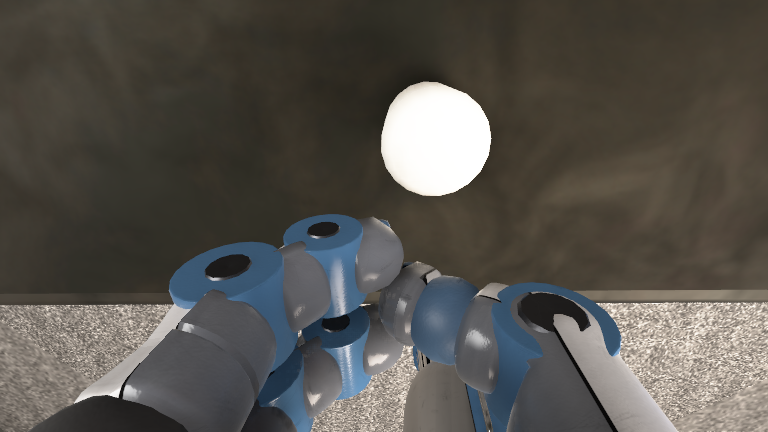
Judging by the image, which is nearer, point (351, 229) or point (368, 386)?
point (351, 229)

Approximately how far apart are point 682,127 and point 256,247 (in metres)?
0.211

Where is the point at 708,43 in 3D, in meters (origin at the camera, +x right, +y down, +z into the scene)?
(0.151, -0.080, 0.151)

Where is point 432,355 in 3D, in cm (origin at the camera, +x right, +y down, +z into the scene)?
(1.3, 3.7, 8.5)

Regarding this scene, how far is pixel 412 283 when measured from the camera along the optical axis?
91 millimetres

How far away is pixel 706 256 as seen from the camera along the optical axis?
19.7 centimetres

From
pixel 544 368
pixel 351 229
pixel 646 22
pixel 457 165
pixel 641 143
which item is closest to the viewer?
pixel 544 368

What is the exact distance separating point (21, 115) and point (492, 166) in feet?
0.853

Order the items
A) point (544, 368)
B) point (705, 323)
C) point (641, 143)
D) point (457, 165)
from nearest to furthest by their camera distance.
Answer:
point (544, 368), point (457, 165), point (641, 143), point (705, 323)

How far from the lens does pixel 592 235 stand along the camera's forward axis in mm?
194

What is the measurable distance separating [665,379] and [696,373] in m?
0.120

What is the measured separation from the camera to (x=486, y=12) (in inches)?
5.88

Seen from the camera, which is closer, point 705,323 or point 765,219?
point 765,219

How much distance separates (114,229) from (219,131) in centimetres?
10.2

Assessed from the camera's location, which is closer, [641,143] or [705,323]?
[641,143]

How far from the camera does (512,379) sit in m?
0.071

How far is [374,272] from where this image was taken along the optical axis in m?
0.085

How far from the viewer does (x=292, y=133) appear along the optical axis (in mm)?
176

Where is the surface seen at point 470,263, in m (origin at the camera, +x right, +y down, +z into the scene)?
(0.055, 0.030, 0.206)

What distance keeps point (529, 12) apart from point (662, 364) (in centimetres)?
179.3

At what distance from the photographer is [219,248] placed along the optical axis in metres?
0.079

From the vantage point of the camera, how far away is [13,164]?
7.49 inches

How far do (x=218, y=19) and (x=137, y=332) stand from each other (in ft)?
5.613
